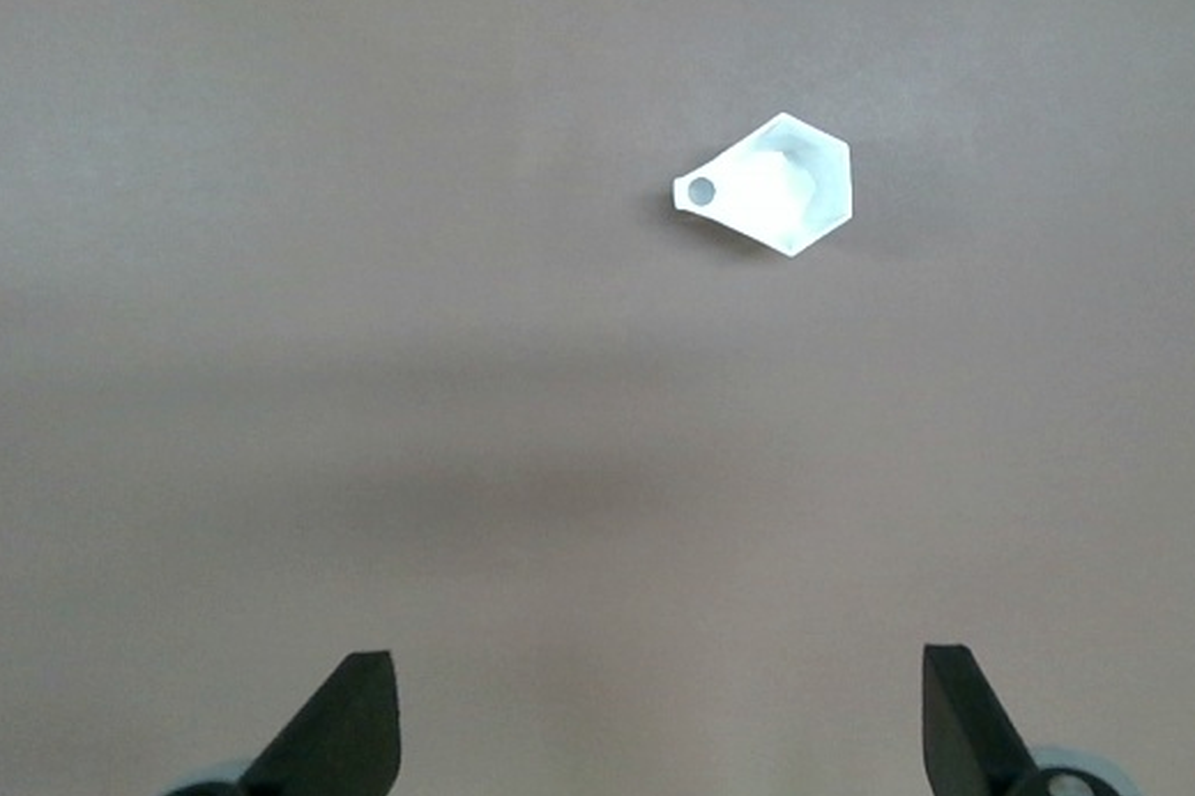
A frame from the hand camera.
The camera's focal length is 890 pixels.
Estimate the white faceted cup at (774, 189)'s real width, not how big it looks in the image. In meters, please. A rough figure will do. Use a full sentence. The white faceted cup at (774, 189) has a width of 0.10 m.
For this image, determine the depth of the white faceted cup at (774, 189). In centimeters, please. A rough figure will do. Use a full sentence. From the viewpoint of this photo, the white faceted cup at (774, 189) is 62 cm away.
